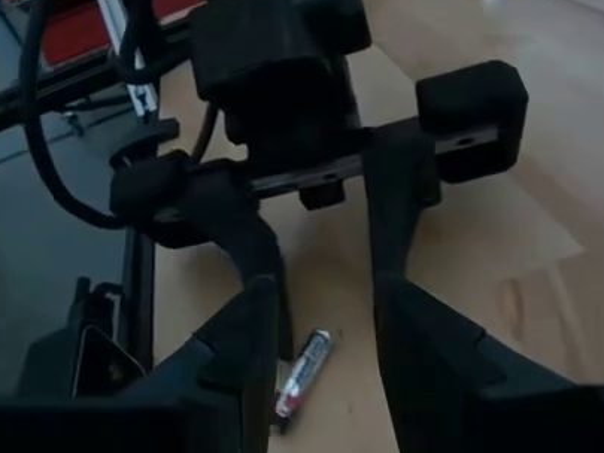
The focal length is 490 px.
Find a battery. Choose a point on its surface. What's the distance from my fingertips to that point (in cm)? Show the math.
Where the fingertips would meet: at (320, 289), depth ≈ 10.9 cm
Battery: at (316, 347), depth ≈ 19.9 cm
Ahead = object depth - fingertip depth = 19.9 - 10.9 = 9.0 cm
Right of the fingertips ≈ 0.8 cm
Down from the fingertips ≈ 3.9 cm
Total distance = √(ahead² + right² + down²) = √(9.0² + 0.8² + 3.9²) = 9.8 cm
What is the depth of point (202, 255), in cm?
27.2
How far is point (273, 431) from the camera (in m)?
0.183
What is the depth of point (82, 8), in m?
2.157
